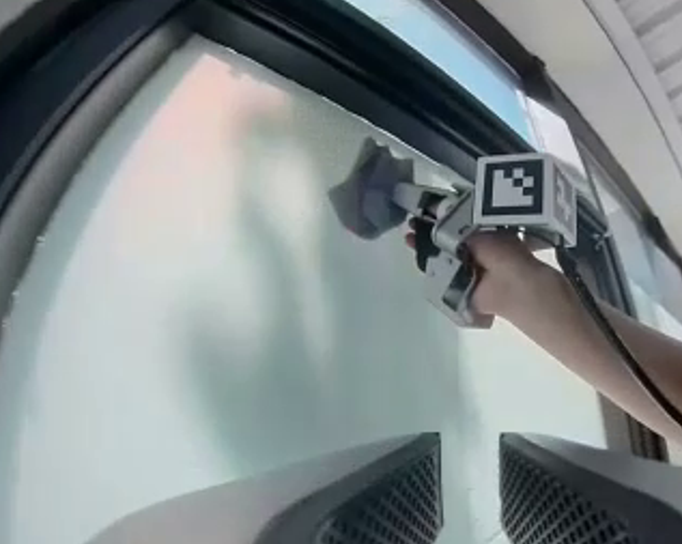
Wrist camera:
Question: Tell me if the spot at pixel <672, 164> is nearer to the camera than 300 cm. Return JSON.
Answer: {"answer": true}

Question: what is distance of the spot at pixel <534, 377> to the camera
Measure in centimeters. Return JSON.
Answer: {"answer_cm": 42.2}

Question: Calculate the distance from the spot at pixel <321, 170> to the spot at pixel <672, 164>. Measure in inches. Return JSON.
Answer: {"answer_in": 89.9}

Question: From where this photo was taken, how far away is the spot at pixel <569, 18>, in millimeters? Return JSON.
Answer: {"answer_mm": 850}

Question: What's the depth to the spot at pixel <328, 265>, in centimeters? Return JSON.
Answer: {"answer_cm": 34.2}

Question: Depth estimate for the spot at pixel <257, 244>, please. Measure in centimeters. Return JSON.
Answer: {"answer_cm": 31.6}

